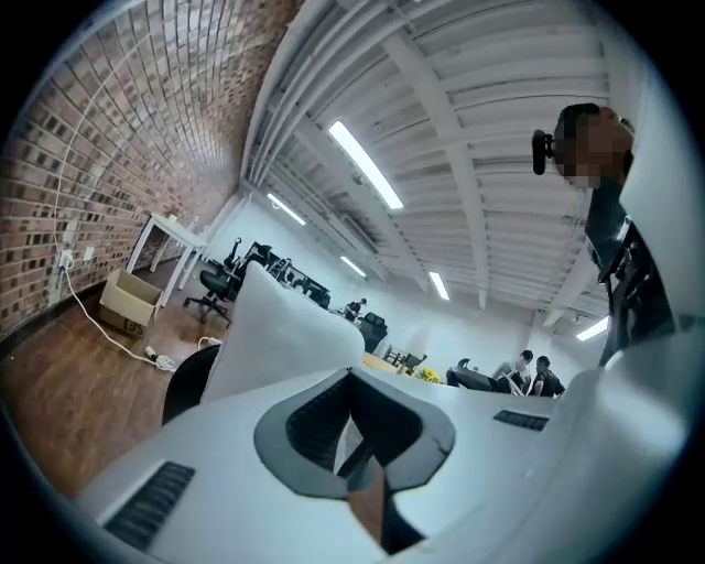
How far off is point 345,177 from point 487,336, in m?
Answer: about 4.86 m
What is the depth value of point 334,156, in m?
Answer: about 2.25 m
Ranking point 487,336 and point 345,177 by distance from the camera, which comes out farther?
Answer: point 487,336
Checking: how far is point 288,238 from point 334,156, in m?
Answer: about 3.35 m
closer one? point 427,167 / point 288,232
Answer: point 427,167
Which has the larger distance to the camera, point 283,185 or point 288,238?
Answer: point 288,238
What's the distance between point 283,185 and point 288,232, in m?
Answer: about 1.71 m
